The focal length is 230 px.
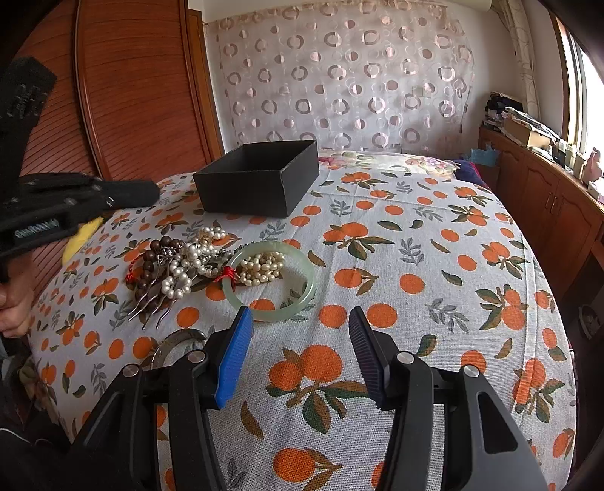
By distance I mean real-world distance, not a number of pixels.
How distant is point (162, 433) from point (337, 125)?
2.161 m

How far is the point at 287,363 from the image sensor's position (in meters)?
0.133

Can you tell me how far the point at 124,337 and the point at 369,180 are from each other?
351 millimetres

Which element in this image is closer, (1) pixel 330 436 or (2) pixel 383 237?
(1) pixel 330 436

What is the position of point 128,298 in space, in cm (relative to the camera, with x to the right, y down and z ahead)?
(-17.6, 4.5, 18.7)

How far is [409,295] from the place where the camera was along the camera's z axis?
16.1 cm

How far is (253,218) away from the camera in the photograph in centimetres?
26.7

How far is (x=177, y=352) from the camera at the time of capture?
0.464 feet

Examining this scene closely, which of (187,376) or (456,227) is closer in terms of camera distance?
(187,376)

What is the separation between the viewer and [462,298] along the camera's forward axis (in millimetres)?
148

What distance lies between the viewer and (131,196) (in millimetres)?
116

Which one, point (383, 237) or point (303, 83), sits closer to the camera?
point (383, 237)

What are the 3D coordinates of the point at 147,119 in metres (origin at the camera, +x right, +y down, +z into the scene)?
(-0.722, -0.634, 0.782)

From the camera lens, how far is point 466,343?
0.121 meters

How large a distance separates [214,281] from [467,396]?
0.196m

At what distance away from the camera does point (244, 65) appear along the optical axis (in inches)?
62.12

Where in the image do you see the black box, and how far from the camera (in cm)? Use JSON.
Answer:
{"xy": [261, 178], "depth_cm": 23.2}

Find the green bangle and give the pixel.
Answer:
[270,285]

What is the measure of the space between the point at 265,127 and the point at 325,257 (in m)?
2.173
